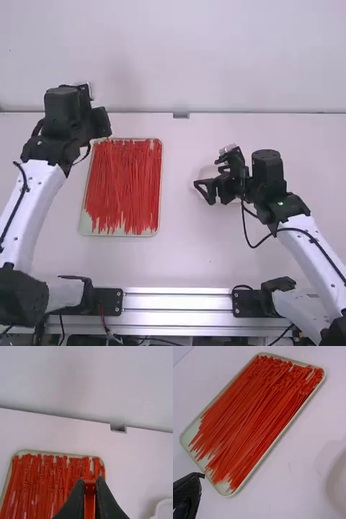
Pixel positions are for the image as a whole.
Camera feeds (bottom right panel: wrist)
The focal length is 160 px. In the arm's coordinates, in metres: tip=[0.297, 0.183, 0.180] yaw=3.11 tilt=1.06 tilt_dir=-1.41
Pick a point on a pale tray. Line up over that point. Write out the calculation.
Pale tray: pixel (187, 438)
Spot straight below the gripper: (322, 509)
Error right in the picture ≈ -0.344 m
Error up in the picture ≈ 0.184 m
Picture right, in the arm's axes = (cos(yaw), sin(yaw)) = (cos(3.11), sin(3.11)) = (-1.000, 0.032)
Picture up, in the arm's axes = (-sin(yaw), cos(yaw)) = (-0.032, -1.000)
Move = error right × picture right + error up × picture up = -0.344 × (-1.000, 0.032) + 0.184 × (-0.032, -1.000) = (0.338, -0.195) m
Goal = tip + move = (0.297, 0.183) + (0.338, -0.195) = (0.635, -0.012) m
Length of the move = √(0.338² + (-0.195)²) = 0.390 m
Lined up before moving (within 0.02 m)? 0.390 ≥ 0.02, so no
